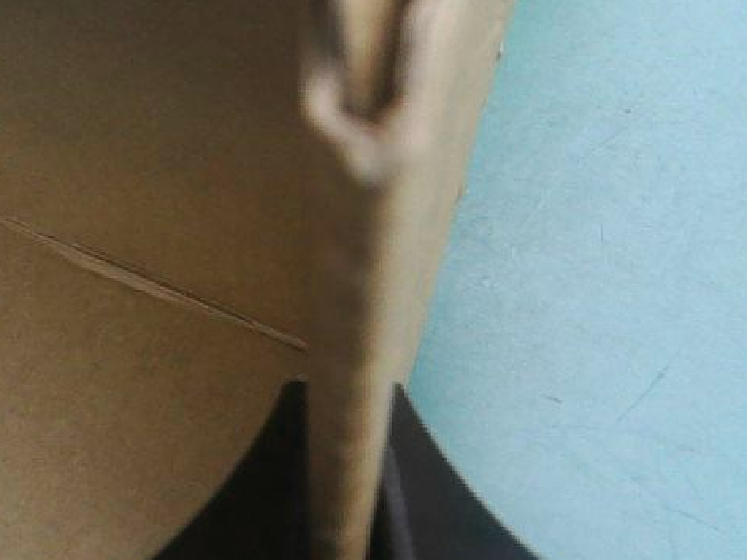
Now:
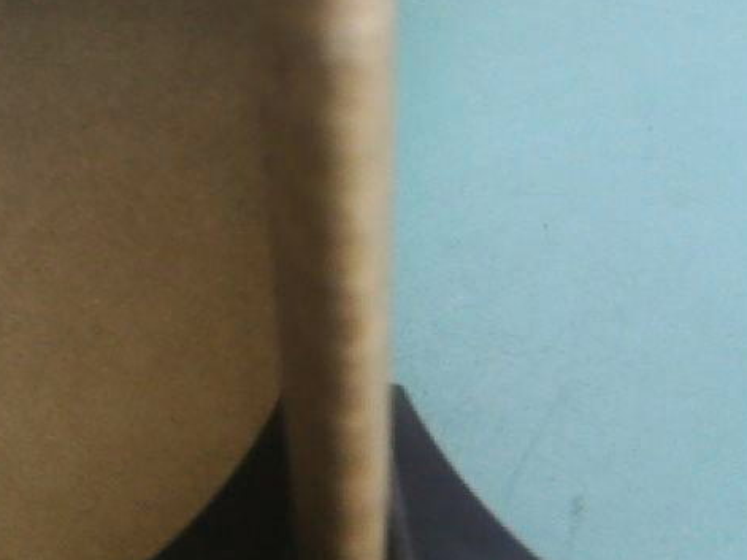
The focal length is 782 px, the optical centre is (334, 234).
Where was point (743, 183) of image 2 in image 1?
out of view
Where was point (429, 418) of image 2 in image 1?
[685, 199]
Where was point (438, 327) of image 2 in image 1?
[721, 95]
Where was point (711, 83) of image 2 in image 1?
out of view
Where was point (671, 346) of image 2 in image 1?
out of view
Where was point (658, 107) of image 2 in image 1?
out of view
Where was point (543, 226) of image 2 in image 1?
out of view
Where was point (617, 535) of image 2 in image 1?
out of view
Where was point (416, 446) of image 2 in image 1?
on the gripper
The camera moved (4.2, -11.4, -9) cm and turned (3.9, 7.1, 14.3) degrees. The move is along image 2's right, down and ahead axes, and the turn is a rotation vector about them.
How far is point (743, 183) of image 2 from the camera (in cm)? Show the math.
In image 1: out of view, so can't triangulate
Depth by eye ≈ 44.4 cm
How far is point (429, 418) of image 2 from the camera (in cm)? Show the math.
In image 1: (685, 199)
Lens distortion: small
Corrected for the turn = (685, 199) rotated by (-3.9, -7.1, -14.3) degrees = (562, 182)
Shift in y = 182 − 418 = -236 px
Pixels from centre = 182 − 234 = -52 px
Depth = (focal length × move down − pixels from centre × move ahead) / shift = (782 × (-11.4) − (-52) × (-9)) / (-236) = (-8914.8 − 468) / (-236) = -9382.8 / (-236) = 39.8 cm
